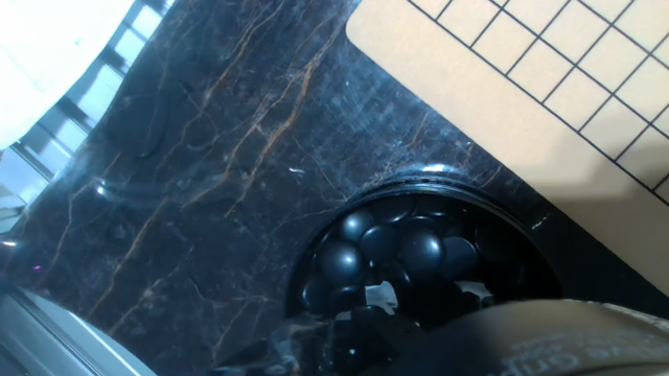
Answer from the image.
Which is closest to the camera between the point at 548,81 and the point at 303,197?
The point at 548,81.
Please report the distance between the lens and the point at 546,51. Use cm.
Roughly 23.4 centimeters.
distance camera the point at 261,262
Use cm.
Roughly 28.4 centimeters.
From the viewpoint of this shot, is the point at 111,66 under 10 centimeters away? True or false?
False.
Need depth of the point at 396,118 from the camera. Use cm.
Roughly 25.5 centimeters.
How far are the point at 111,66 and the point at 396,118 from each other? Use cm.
Roughly 17.9 centimeters.
